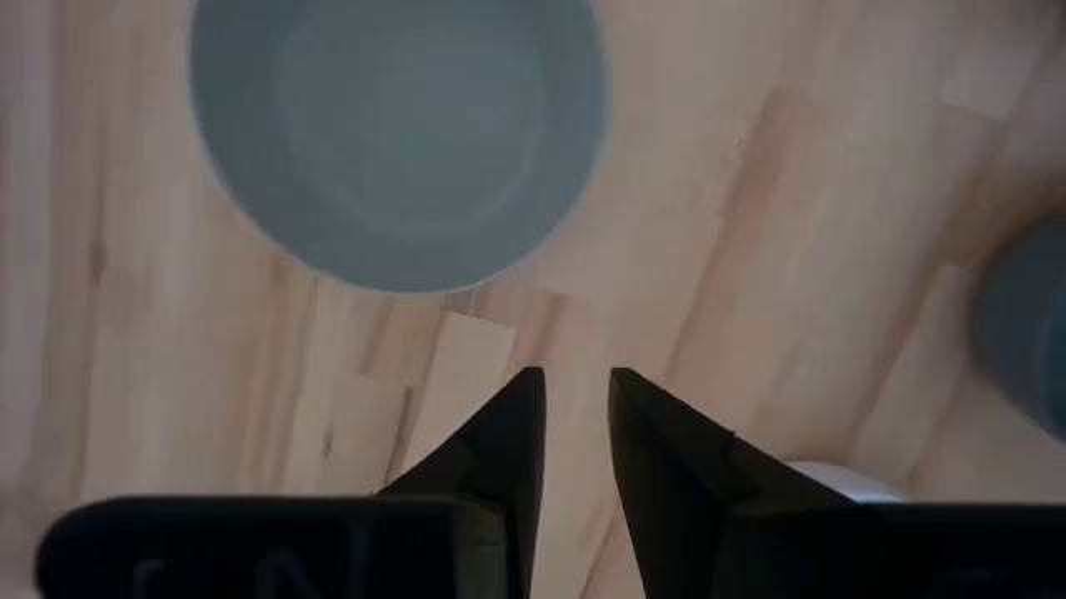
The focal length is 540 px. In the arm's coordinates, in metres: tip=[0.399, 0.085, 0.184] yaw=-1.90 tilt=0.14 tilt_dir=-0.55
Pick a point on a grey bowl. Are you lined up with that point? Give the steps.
Grey bowl: pixel (402, 115)
Spot straight below the gripper: (545, 266)
Gap right in the image ≈ -0.073 m
Gap up in the image ≈ 0.080 m
Image right, in the arm's axes = (cos(yaw), sin(yaw)) = (cos(-1.90), sin(-1.90)) = (-0.323, -0.946)
Image up, in the arm's axes = (-sin(yaw), cos(yaw)) = (0.946, -0.323)
Move = gap right × image right + gap up × image up = -0.073 × (-0.323, -0.946) + 0.080 × (0.946, -0.323) = (0.099, 0.043) m
New position = tip + move = (0.399, 0.085) + (0.099, 0.043) = (0.498, 0.128) m
Length of the move = √(0.099² + 0.043²) = 0.108 m
Lined up (within 0.02 m)? 0.108 ≥ 0.02, so no
